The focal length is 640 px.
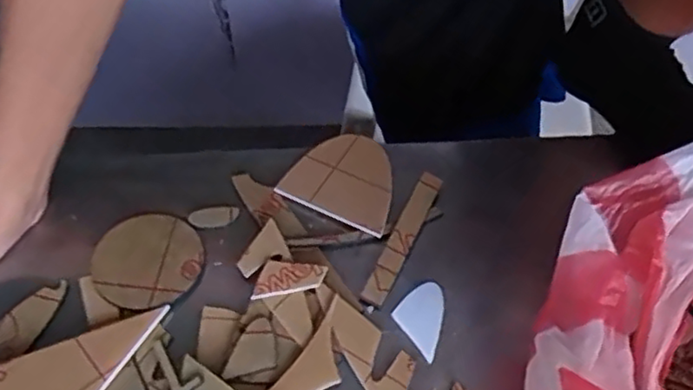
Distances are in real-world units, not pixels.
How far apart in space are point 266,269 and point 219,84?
3.345 feet

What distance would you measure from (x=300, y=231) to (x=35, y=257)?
0.180 m

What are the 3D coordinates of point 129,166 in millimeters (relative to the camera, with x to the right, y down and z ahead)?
(-160, -21, 475)

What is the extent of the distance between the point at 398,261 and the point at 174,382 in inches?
6.30

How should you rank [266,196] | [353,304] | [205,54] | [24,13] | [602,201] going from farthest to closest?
[205,54], [266,196], [353,304], [602,201], [24,13]

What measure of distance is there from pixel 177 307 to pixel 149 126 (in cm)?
104.1

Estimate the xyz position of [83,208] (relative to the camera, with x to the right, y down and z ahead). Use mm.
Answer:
(-185, 10, 453)

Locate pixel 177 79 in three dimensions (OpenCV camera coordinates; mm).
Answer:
(-349, -238, 1328)

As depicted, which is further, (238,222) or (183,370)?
(238,222)

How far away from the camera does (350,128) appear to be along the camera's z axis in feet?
3.238

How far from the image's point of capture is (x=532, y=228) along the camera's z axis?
1.658 feet

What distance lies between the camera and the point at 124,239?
436 mm

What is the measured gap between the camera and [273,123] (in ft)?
4.761

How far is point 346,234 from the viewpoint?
44.0 centimetres

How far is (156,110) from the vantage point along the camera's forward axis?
1.351m

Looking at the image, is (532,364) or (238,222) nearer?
(532,364)

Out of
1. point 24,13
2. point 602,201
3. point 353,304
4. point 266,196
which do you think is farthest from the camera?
point 266,196

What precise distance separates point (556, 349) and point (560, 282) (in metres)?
0.042

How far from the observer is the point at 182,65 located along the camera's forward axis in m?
1.312

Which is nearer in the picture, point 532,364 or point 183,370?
point 532,364

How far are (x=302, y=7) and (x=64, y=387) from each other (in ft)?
3.322

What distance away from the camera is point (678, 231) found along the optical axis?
357 millimetres

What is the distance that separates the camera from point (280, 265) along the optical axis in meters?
0.418
